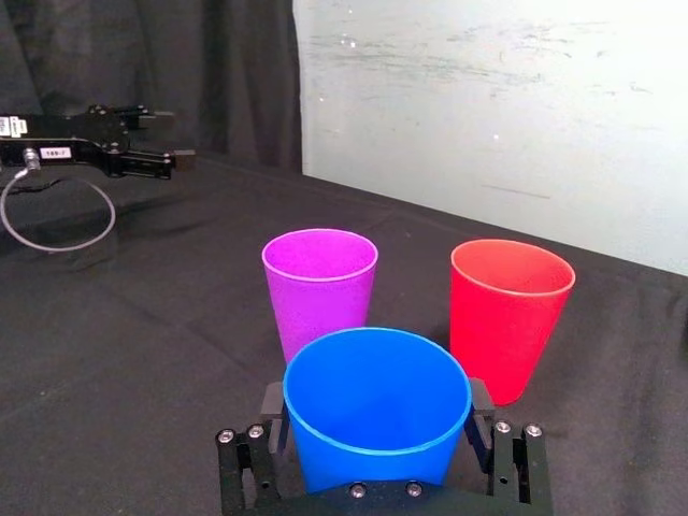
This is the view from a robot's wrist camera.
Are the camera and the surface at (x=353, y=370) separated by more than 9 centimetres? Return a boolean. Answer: True
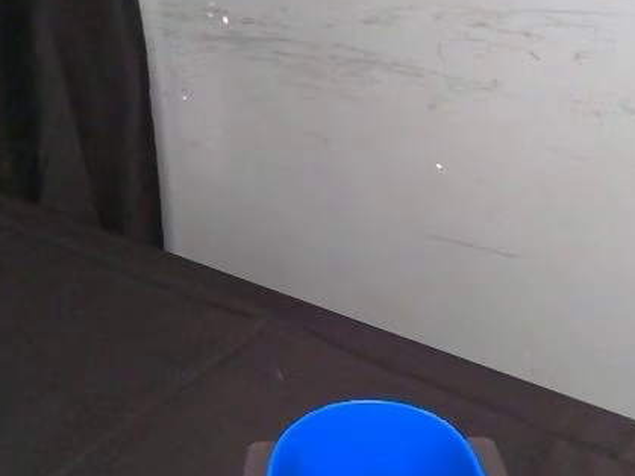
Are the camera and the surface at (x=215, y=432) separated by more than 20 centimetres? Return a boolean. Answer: True
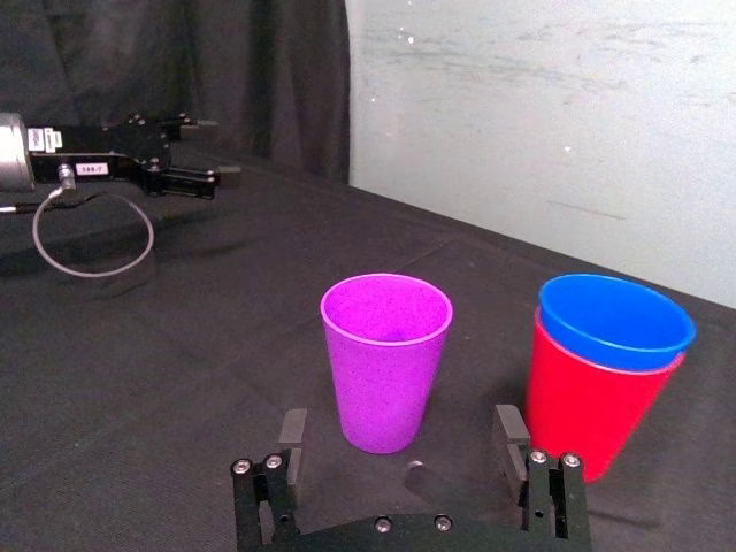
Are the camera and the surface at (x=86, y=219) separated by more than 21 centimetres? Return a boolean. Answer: True
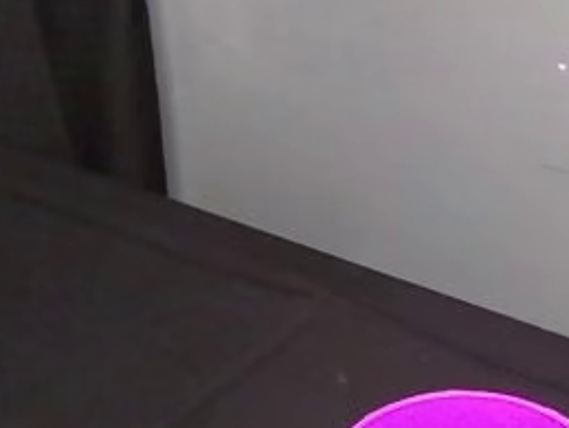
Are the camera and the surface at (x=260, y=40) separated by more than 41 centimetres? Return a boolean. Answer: True
